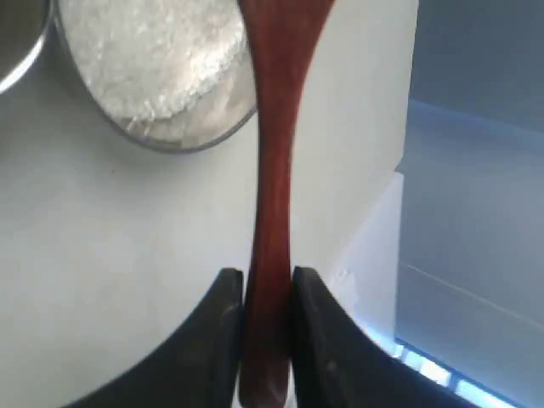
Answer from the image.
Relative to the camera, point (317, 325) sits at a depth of 3.4 in.
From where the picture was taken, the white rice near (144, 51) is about 7.4 in away.
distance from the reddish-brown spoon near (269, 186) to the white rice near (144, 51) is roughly 4.8 in
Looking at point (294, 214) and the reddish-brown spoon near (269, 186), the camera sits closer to the reddish-brown spoon near (269, 186).
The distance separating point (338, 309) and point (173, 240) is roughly 9.3 in.
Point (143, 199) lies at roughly 10.8 in from the camera.
